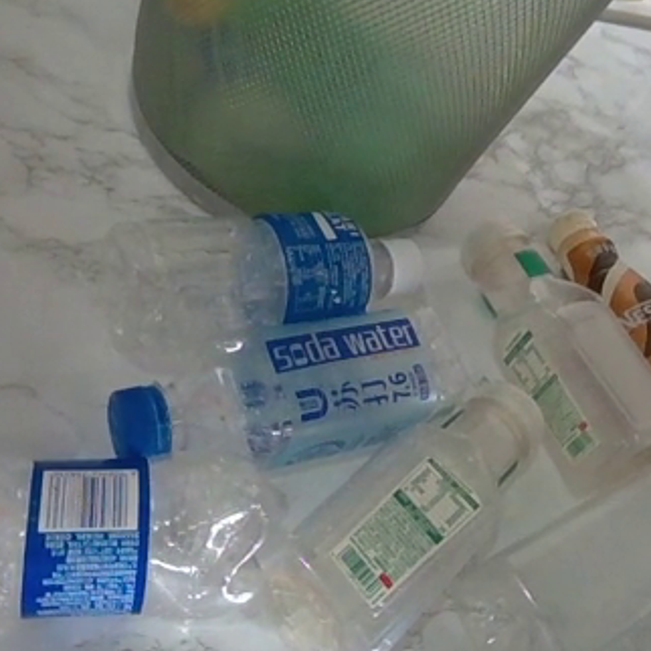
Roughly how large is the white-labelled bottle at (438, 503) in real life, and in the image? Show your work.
Real size ≈ 16.1 cm
Endpoints: (285, 638), (539, 416)
Size in pixels = √((539 − 285)² + (638 − 416)²) = 337 px
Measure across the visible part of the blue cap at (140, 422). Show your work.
Real size ≈ 2.5 cm
Endpoints: (110, 426), (170, 419)
Size in pixels = √((170 − 110)² + (426 − 419)²) = 60 px
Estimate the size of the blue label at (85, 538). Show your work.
Real size ≈ 5.2 cm
Endpoints: (85, 461), (85, 613)
Size in pixels = 613 − 461 = 152 px
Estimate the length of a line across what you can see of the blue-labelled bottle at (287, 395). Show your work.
Real size ≈ 6.0 cm
Endpoints: (278, 327), (296, 461)
Size in pixels = √((296 − 278)² + (461 − 327)²) = 135 px
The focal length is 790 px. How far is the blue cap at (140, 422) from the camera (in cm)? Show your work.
Depth = focal length × real size ÷ size in pixels = 790 × 2.5 ÷ 60 = 32.9 cm
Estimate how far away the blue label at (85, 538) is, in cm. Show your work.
Depth = focal length × real size ÷ size in pixels = 790 × 5.2 ÷ 152 = 27.0 cm
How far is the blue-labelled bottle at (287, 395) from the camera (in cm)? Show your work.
Depth = focal length × real size ÷ size in pixels = 790 × 6.0 ÷ 135 = 35.1 cm
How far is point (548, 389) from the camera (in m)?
0.42
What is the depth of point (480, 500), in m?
0.34
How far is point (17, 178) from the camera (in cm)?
40.8
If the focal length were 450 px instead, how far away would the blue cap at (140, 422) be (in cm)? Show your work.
Depth = focal length × real size ÷ size in pixels = 450 × 2.5 ÷ 60 = 18.8 cm
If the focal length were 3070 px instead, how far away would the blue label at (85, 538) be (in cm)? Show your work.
Depth = focal length × real size ÷ size in pixels = 3070 × 5.2 ÷ 152 = 105.0 cm
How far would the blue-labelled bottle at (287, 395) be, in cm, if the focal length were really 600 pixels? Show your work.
Depth = focal length × real size ÷ size in pixels = 600 × 6.0 ÷ 135 = 26.7 cm
